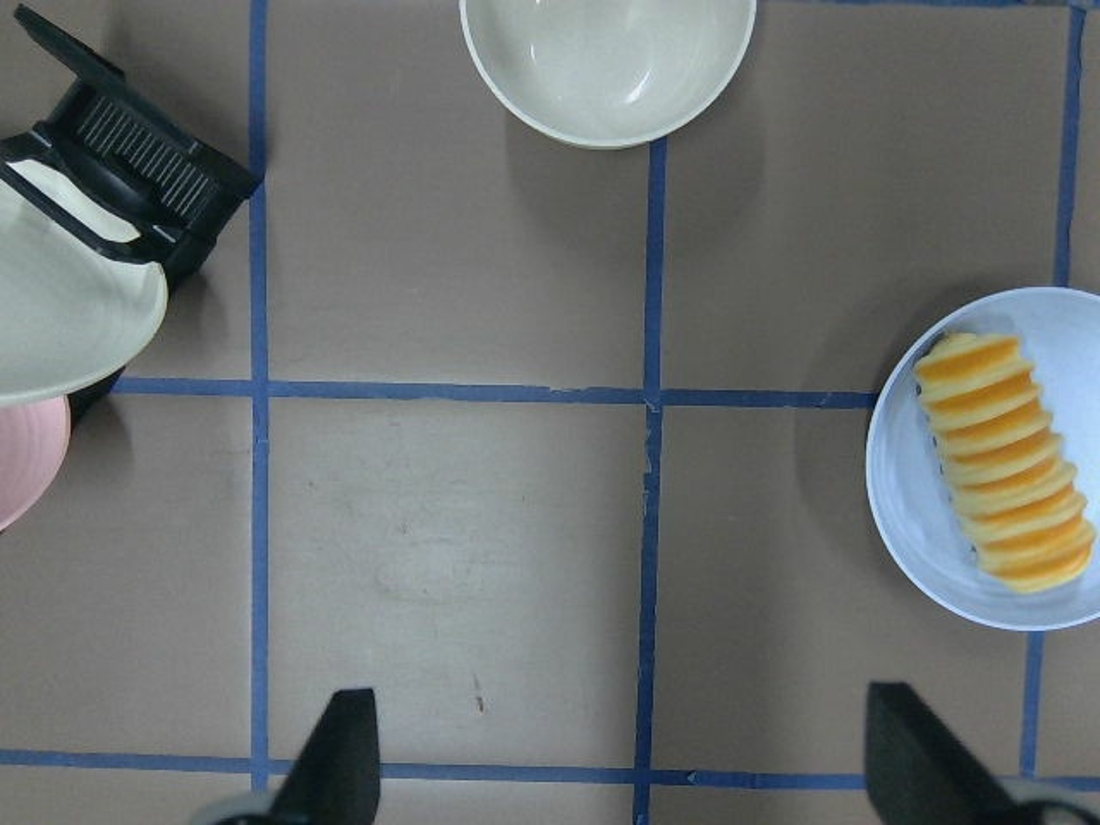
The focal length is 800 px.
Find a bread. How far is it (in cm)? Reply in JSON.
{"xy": [1018, 499], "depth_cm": 45.3}
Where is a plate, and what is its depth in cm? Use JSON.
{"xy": [1056, 322], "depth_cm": 47.4}
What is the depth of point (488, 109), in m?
0.464
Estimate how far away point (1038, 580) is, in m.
0.466
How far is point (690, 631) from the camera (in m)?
0.499
